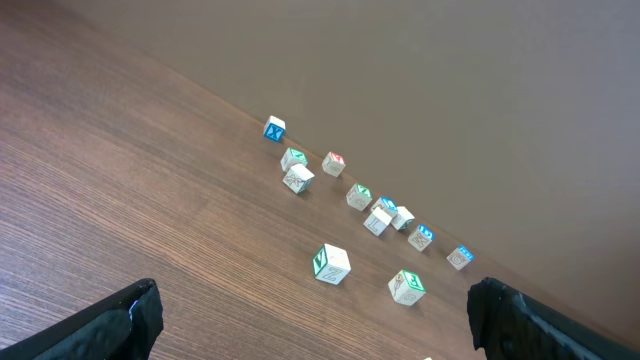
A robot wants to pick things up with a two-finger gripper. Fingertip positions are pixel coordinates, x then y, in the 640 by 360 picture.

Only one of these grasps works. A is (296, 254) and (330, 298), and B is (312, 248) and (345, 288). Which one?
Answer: B

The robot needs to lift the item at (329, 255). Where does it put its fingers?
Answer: [[309, 248], [346, 290]]

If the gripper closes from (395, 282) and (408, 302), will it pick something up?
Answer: No

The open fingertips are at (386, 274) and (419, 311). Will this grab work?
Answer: Yes

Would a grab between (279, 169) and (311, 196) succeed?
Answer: Yes

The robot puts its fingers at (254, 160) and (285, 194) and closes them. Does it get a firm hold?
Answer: No

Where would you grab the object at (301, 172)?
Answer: [[277, 166], [314, 199]]

